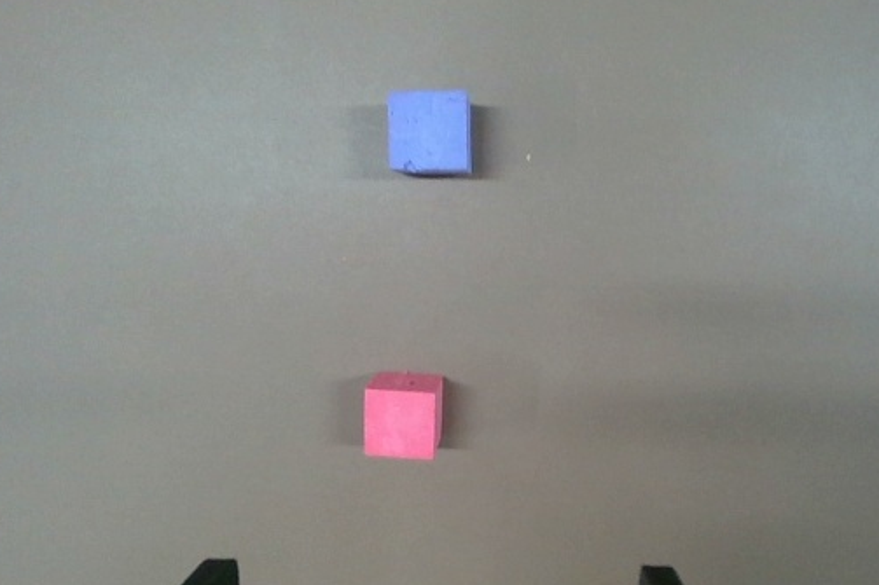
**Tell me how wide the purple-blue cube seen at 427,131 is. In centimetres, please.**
6.6 cm

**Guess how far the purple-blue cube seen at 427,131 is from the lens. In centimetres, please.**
52.2 cm

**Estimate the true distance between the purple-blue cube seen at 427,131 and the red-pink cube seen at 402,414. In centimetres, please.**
22.9 cm

